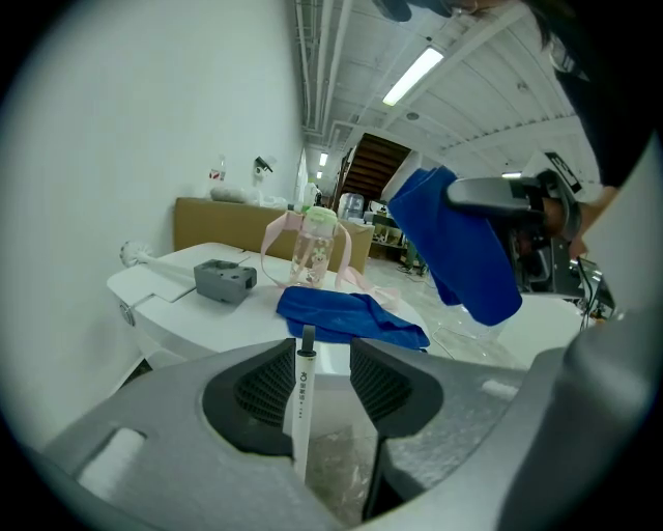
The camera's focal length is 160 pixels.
Query: Is pixel column 324, row 182 further away from the camera than pixel column 357, row 314?
A) Yes
B) No
Result: A)
Query: Is pixel column 380, row 253 further away from the camera than pixel column 235, row 134?
A) Yes
B) No
Result: A)
Query: Is pixel column 440, row 147 further away from the camera than pixel column 206, row 275?
A) No
B) Yes
Result: B)
Query: What distance is pixel column 286, row 185 from the camera at?
A) 1.51 m
B) 2.71 m
Result: B)
Query: Give an estimate of the distance between pixel column 440, row 147 and pixel column 235, row 134.
A) 9.05 m
B) 4.33 m
C) 6.26 m
Result: B)
Query: How far apart are pixel column 206, row 275 and pixel column 286, row 185 in real space, point to point?
A) 1.94 m
B) 1.28 m
C) 2.94 m
Result: C)
